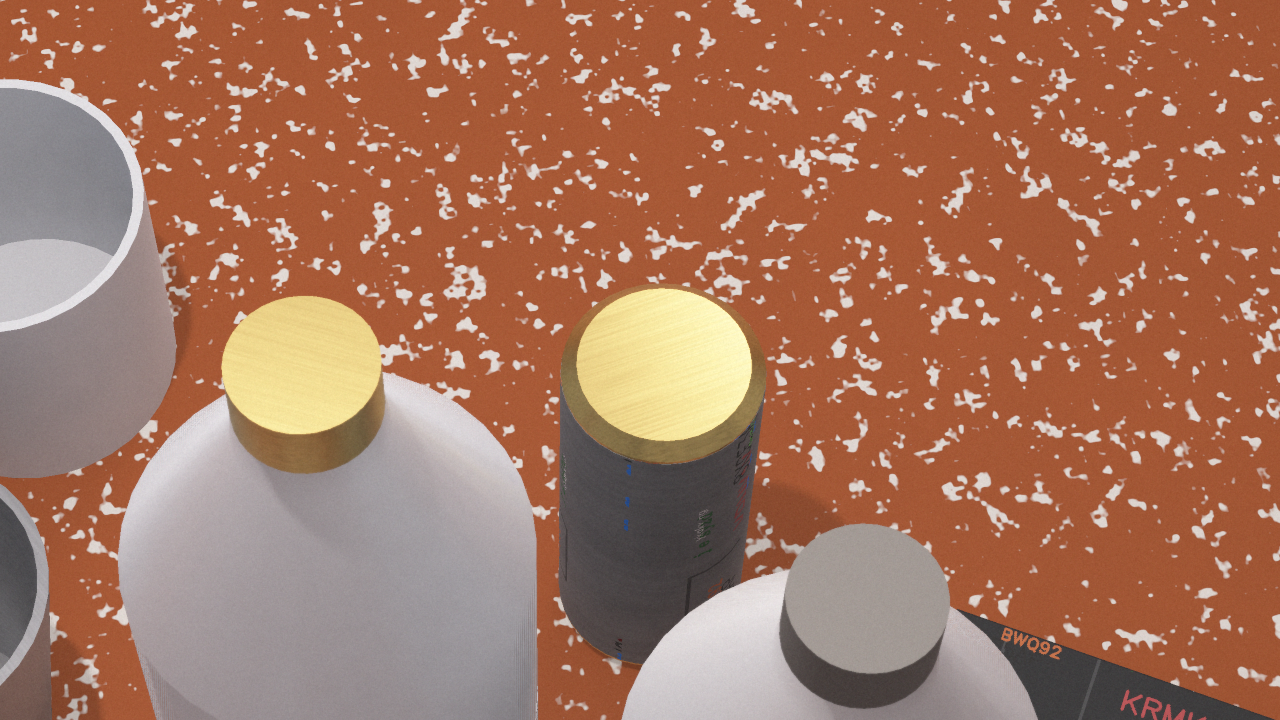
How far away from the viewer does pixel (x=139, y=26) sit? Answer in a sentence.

Judging by eye, pixel (x=139, y=26) is 99 centimeters from the camera.

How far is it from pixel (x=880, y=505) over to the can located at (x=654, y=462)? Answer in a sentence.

The vector from pixel (x=880, y=505) to the can located at (x=654, y=462) has a length of 16 centimeters.

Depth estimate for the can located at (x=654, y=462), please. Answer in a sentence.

Measured from the camera, the can located at (x=654, y=462) is 77 centimeters away.

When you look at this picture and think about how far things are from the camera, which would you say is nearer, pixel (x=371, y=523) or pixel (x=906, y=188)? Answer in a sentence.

Comparing how far pixel (x=371, y=523) and pixel (x=906, y=188) are from the camera, the nearer is pixel (x=371, y=523).

